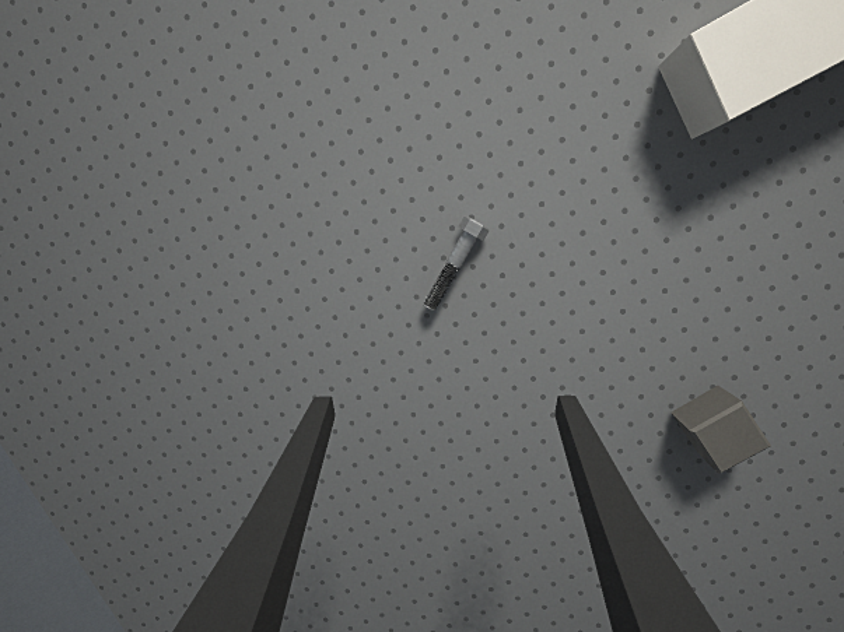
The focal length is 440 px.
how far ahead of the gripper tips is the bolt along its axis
approx. 8.7 cm
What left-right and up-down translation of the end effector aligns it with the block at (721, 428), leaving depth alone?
right: 12.7 cm; down: 4.8 cm
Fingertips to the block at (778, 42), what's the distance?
approx. 18.7 cm
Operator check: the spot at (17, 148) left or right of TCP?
left
